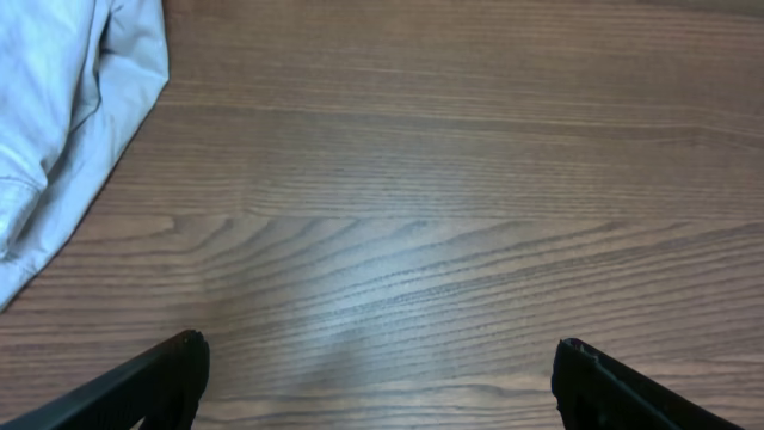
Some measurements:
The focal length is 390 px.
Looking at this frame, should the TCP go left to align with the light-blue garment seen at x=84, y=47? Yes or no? yes
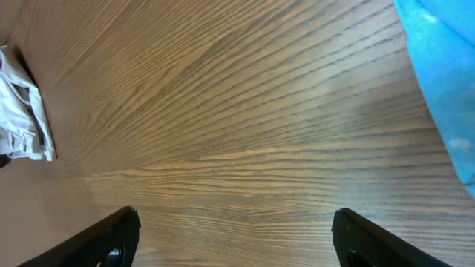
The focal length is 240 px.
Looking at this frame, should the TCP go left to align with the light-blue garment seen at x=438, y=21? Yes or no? no
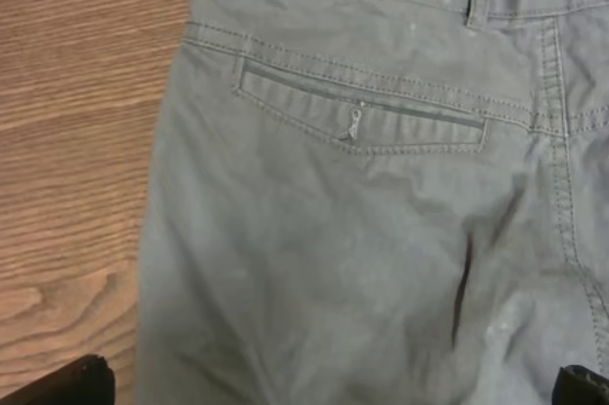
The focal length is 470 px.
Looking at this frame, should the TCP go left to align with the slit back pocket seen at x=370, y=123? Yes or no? no
